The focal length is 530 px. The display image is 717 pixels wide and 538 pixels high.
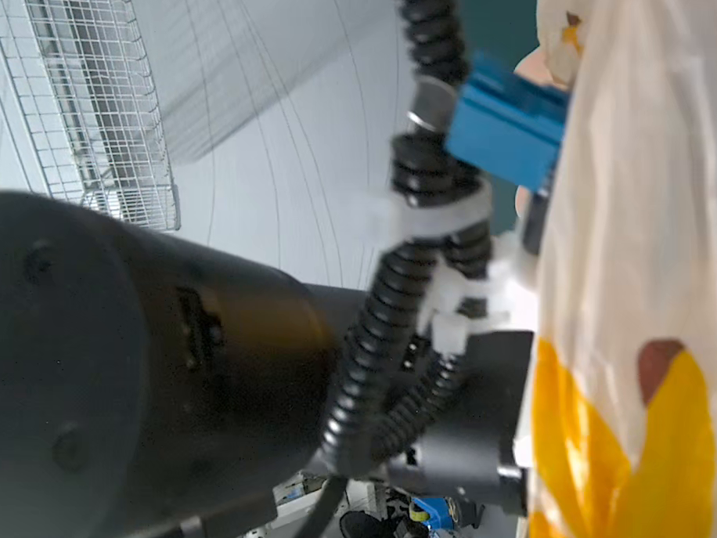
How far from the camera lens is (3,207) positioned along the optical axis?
112 millimetres

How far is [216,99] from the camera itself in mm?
687

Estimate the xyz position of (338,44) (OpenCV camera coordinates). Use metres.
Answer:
(-0.013, -0.246, 0.685)

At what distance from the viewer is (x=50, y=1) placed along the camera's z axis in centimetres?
62.6

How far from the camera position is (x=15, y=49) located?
2.082 ft

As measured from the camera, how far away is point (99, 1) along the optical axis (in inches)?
24.96

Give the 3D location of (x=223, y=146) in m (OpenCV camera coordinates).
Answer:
(-0.140, -0.129, 0.706)

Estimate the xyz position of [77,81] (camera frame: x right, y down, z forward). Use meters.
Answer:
(-0.256, -0.168, 0.654)

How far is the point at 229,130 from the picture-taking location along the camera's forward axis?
701 mm

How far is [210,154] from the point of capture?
70.6 cm

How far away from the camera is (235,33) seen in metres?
0.67

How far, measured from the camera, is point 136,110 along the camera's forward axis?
675 mm

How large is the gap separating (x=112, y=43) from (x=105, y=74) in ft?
0.10
